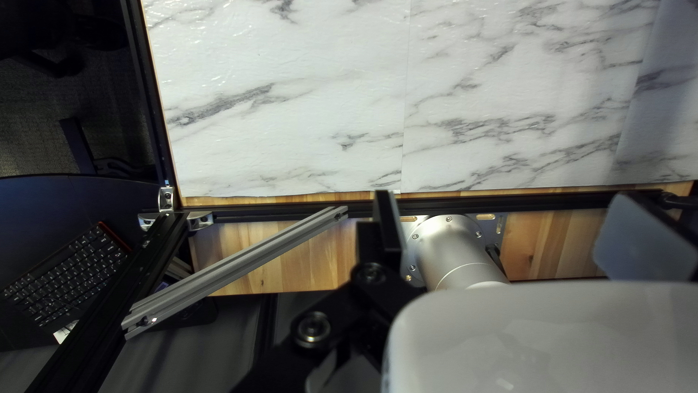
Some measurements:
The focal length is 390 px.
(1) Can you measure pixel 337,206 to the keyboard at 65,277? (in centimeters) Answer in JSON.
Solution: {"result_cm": 61.1}
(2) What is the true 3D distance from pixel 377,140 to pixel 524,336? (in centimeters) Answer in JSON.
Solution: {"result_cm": 46.2}
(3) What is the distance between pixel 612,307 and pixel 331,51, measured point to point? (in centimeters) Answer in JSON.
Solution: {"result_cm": 44.5}
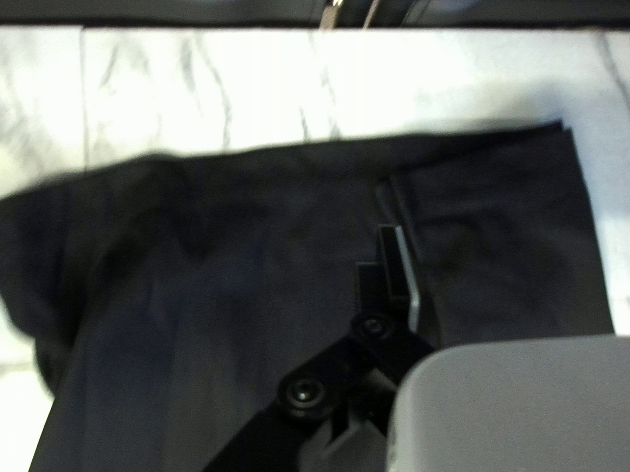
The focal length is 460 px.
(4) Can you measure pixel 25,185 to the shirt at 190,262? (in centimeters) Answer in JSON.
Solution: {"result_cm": 8.5}
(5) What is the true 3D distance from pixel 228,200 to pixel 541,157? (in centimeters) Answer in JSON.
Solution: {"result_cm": 16.9}
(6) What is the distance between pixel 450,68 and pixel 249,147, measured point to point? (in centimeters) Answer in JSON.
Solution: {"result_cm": 11.9}
